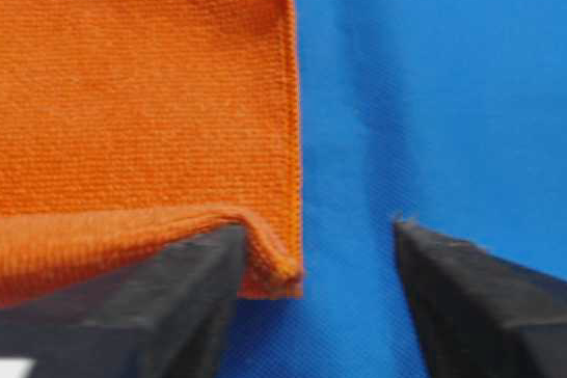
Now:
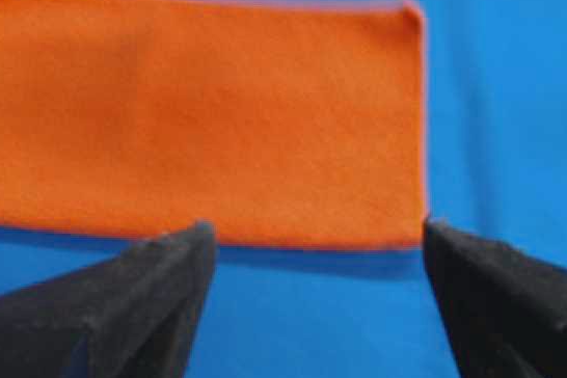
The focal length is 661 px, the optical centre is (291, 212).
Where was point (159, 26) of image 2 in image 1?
out of view
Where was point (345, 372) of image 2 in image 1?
out of view
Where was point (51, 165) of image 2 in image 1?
out of view
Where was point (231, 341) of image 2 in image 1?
out of view
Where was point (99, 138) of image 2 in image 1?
out of view
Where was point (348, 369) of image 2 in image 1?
out of view
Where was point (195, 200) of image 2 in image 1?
out of view
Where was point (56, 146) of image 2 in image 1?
out of view
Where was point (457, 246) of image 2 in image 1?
on the gripper
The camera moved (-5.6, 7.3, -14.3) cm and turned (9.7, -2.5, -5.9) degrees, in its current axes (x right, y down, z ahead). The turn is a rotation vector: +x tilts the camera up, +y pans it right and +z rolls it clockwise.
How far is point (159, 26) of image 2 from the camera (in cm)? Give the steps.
In image 1: out of view, so can't triangulate
Estimated depth: about 36.7 cm
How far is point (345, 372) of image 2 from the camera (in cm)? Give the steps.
In image 1: out of view, so can't triangulate
Estimated depth: about 29.7 cm
